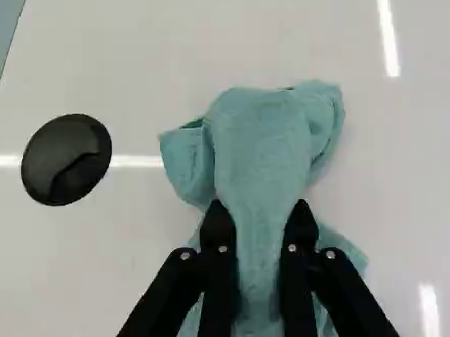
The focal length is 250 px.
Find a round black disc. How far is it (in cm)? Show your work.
Pixel: (66, 158)
Edges: (29, 195), (101, 122)
Size in pixels = sqrt((101 - 29)^2 + (195 - 122)^2) = 103 px
Real size ≈ 9.1 cm
Distance from the camera = focal length * real size / size in pixels = 250 * 9.1 / 103 = 22.1 cm
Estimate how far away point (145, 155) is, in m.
0.226
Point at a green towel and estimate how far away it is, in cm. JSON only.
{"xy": [266, 136], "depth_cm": 13.5}
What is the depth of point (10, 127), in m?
0.243
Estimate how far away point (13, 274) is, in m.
0.203
